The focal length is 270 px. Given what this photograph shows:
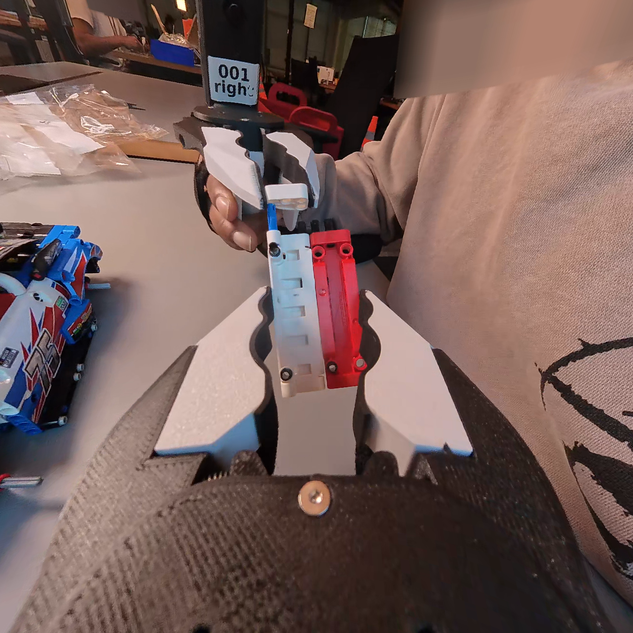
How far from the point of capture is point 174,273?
0.950ft

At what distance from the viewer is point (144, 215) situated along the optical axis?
36.8cm

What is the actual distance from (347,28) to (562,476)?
22.919ft

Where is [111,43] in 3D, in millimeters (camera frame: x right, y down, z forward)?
(-1450, -1939, 1883)

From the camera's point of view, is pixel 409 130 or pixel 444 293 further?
pixel 409 130

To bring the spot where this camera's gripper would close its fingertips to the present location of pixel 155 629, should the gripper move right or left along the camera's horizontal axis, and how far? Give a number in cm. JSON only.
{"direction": "left", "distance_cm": 2.2}

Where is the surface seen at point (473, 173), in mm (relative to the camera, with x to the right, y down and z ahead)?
(130, -118, 220)

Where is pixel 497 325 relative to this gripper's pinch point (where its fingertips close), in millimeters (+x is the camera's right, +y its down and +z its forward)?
(132, 21, 40)

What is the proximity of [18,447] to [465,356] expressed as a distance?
29.9cm

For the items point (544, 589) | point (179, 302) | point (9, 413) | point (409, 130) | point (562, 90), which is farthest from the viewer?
point (409, 130)

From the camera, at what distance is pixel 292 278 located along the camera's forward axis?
0.147m

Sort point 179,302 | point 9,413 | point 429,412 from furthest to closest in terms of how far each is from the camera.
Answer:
1. point 179,302
2. point 9,413
3. point 429,412

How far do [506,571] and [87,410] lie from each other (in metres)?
0.222

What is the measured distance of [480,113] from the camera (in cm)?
22.2

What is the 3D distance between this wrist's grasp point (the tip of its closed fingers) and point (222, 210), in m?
0.084

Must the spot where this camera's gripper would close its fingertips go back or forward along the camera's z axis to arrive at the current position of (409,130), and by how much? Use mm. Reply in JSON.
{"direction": "forward", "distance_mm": 156}

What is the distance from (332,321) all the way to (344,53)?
682.8 centimetres

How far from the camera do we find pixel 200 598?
0.039 m

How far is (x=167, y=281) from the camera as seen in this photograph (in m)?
0.277

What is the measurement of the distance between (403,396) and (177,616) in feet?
0.202

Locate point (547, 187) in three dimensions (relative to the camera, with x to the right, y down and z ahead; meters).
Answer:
(0.147, -0.082, 0.169)

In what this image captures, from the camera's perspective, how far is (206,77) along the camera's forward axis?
8.36 inches

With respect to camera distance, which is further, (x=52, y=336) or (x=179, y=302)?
(x=179, y=302)

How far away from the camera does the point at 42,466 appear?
147mm

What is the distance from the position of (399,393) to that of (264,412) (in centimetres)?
3.8

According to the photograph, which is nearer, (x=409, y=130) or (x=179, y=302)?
(x=179, y=302)

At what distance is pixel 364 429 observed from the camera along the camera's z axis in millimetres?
74
